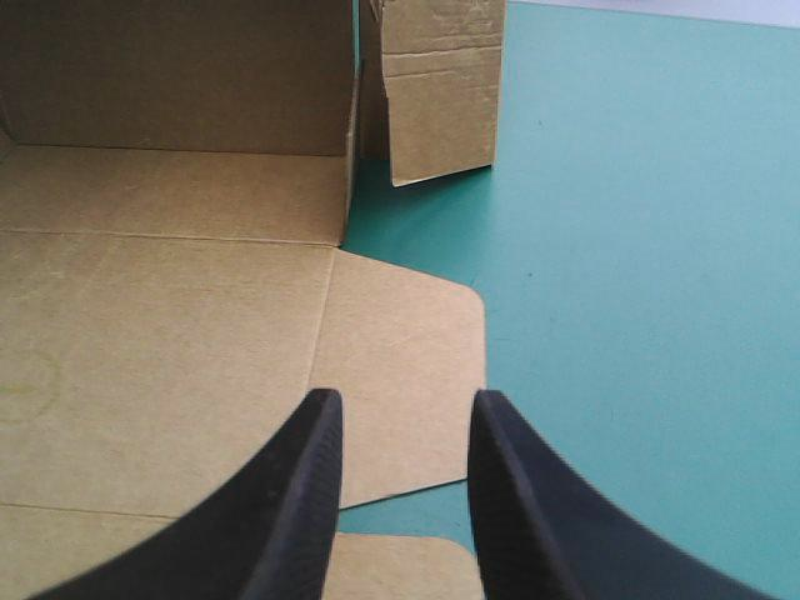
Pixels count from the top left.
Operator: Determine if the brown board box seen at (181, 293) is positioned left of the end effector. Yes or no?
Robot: Yes.
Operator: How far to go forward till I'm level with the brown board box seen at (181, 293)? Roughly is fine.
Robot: 10 inches.
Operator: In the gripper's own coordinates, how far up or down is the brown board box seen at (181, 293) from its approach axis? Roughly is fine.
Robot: Down 3 inches.
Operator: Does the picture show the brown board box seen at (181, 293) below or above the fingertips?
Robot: Above.
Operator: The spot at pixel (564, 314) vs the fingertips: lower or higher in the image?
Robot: Higher.
